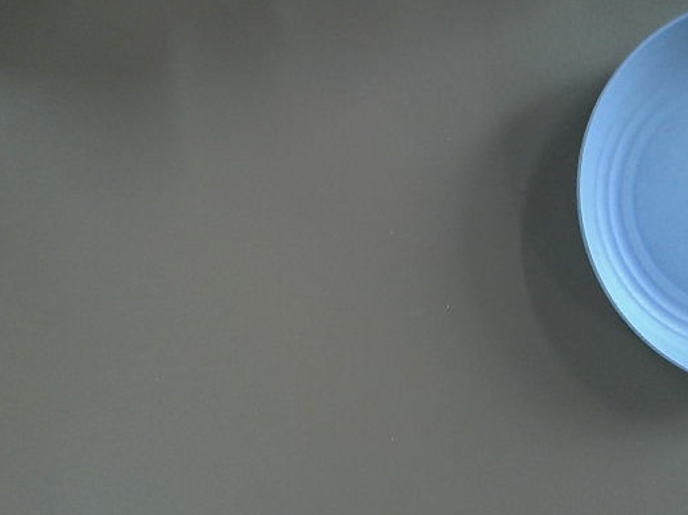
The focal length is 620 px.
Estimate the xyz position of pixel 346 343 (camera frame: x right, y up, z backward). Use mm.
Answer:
(2, -51, -366)

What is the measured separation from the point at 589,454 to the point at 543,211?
0.147 metres

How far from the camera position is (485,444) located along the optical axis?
0.366 m

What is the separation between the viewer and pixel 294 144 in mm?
370

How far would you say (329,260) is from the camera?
36.8 cm

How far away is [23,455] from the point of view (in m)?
0.357

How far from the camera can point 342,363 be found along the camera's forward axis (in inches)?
14.37

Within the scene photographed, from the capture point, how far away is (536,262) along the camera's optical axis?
0.372m

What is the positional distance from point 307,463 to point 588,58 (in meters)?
0.295

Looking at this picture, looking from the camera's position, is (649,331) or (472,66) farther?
(472,66)

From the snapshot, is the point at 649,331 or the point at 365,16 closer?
the point at 649,331

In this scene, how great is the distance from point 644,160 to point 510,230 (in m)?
0.089

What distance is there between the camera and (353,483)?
36.2cm

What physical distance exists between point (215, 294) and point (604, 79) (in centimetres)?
26.7

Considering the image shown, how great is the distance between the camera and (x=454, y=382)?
367 millimetres

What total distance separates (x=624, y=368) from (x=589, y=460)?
0.058 metres

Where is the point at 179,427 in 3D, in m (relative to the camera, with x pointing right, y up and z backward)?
(-0.096, -0.100, -0.361)

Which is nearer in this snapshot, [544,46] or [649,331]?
[649,331]

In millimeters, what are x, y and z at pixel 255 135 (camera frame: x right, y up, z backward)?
(-52, 73, -370)

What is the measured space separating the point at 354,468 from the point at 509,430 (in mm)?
94

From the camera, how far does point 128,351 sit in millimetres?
362
